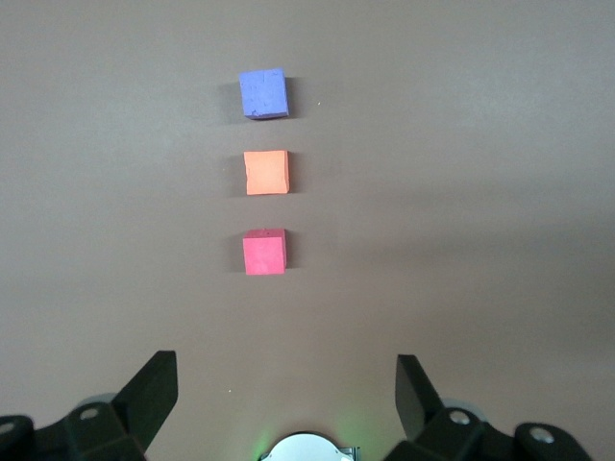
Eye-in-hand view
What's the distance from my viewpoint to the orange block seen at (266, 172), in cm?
54.1
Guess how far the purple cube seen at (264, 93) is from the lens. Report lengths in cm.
51.5
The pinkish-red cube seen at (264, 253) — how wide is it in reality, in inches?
2.6
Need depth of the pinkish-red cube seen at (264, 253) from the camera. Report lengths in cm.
57.1
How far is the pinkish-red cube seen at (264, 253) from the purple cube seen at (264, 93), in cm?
23.1
